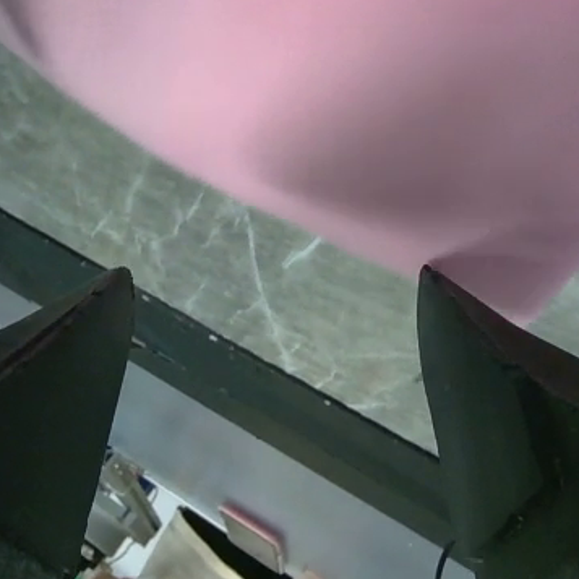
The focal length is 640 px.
Advance the TCP 70mm along its approach direction: would it remain short of the pink cloth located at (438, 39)?
(A) No
(B) Yes
=> A
how far sideways is the pink cloth from the tool tip
(A) 36mm left
(B) 36mm right
=> B
